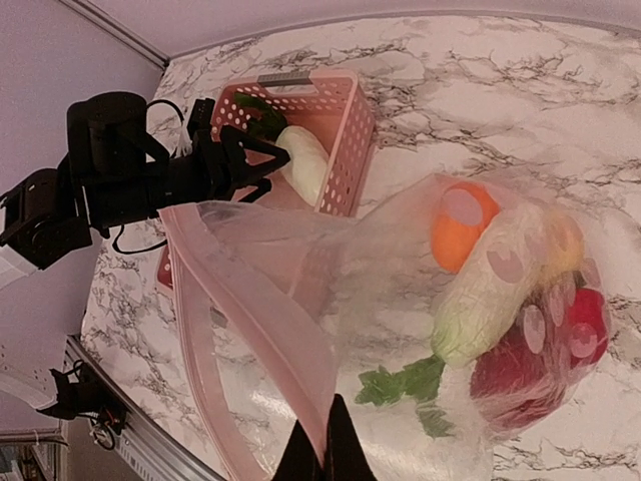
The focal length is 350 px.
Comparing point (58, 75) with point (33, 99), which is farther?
point (58, 75)

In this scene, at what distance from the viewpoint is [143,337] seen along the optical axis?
528 millimetres

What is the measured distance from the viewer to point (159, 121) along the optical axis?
2.142ft

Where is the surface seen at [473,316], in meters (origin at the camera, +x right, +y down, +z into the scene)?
(0.097, 0.047, 0.189)

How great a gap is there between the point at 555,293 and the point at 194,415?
47.2 cm

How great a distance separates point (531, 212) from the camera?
0.214 m

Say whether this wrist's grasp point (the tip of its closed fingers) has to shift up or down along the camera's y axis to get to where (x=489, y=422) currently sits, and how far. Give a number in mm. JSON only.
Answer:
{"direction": "down", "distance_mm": 102}

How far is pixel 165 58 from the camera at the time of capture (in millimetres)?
747

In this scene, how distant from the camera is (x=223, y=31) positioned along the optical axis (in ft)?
1.995

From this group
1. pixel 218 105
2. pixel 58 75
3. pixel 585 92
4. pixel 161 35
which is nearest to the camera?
pixel 585 92

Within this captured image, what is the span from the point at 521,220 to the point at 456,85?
0.752 ft

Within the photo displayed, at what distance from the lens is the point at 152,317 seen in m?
0.524

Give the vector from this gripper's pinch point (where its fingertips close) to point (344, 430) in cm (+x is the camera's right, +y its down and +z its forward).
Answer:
(0.7, -0.5, -1.8)

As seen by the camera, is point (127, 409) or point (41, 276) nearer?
point (127, 409)

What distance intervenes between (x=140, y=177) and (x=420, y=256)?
273 mm

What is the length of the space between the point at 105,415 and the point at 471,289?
2.187 feet

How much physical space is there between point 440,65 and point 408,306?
296 millimetres

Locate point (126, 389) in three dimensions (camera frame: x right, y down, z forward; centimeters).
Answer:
(-33.9, 27.6, 52.8)

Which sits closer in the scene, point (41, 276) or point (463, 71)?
point (463, 71)

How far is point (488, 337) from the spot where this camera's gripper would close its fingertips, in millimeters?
142

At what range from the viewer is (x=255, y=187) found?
1.388 ft

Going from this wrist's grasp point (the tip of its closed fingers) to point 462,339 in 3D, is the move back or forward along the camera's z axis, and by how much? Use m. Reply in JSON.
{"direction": "forward", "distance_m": 0.095}

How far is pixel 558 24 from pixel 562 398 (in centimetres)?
43.6

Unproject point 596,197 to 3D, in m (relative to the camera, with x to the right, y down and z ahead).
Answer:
(0.284, -0.040, 0.263)

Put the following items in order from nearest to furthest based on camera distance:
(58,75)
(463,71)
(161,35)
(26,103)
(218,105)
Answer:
(463,71) < (218,105) < (26,103) < (58,75) < (161,35)

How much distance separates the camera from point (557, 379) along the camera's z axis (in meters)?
0.218

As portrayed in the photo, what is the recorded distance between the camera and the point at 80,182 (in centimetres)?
24.4
